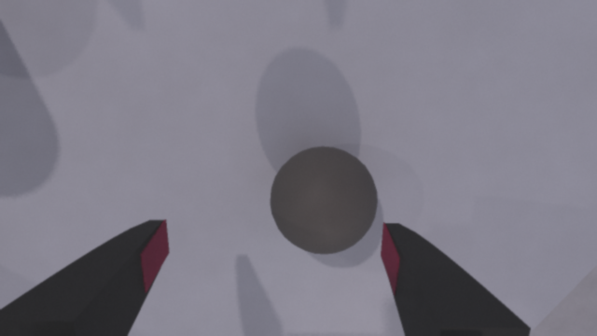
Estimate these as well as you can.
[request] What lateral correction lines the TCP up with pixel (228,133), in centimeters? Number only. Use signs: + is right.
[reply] -3.1
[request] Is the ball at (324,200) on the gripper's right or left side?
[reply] right
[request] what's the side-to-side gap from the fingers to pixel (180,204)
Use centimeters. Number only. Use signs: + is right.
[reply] -6.2
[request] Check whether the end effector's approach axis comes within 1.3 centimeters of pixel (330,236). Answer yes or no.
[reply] No.
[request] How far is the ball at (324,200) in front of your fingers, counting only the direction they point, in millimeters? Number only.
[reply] 21
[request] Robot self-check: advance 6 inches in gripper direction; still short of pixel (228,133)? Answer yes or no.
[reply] No.
